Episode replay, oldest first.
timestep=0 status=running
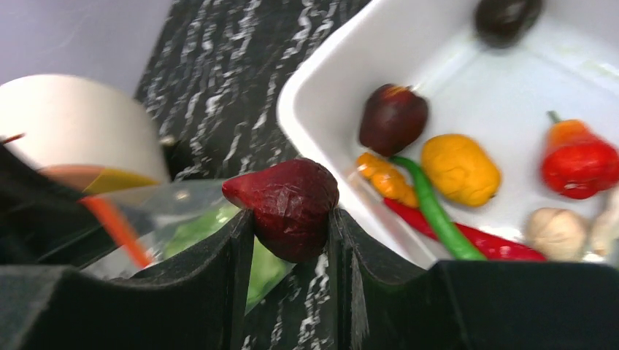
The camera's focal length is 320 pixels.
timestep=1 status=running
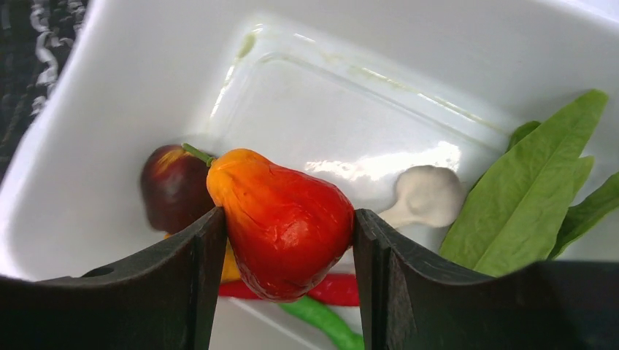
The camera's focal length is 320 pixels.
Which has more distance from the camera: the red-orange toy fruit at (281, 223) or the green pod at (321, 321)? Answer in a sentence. Of the two, the green pod at (321, 321) and the red-orange toy fruit at (281, 223), the farther is the green pod.
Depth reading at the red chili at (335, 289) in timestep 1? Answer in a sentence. The camera sees the red chili at (335, 289) in timestep 1 at a depth of 0.291 m.
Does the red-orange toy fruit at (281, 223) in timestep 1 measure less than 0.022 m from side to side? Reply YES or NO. NO.
